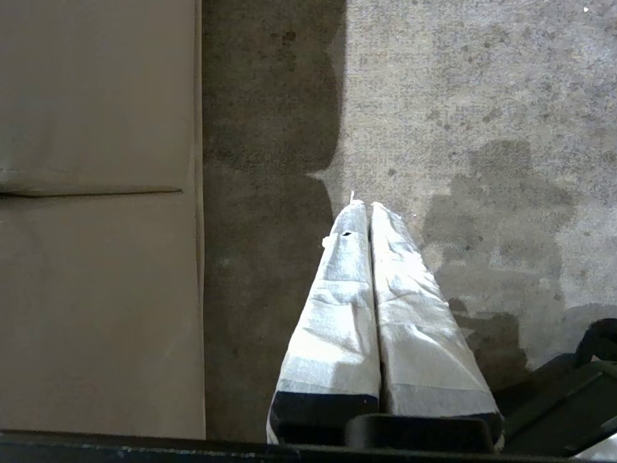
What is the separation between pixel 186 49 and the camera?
33.3 centimetres

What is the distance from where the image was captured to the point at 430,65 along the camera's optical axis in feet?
1.650

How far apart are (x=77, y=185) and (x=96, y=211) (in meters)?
0.023

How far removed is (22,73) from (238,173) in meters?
0.381

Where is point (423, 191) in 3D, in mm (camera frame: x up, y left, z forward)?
(50, -146, 520)

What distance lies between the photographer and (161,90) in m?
0.291

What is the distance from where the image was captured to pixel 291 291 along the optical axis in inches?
21.55

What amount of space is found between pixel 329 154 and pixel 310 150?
0.025 metres

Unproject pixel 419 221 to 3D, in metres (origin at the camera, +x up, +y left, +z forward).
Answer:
(0.012, -0.141, 0.524)

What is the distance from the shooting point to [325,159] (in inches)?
20.76

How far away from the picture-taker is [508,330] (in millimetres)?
527

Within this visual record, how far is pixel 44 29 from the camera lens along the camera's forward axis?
16.9 centimetres

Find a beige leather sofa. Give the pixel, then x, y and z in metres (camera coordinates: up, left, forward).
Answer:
[45,289], at (-0.025, 0.115, 0.187)

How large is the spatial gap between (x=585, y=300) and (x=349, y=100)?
1.292 feet

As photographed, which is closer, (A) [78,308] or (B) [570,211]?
(A) [78,308]

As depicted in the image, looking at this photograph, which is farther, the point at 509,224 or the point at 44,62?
the point at 509,224

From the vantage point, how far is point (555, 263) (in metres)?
0.512

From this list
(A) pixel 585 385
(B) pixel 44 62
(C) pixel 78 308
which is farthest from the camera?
(A) pixel 585 385
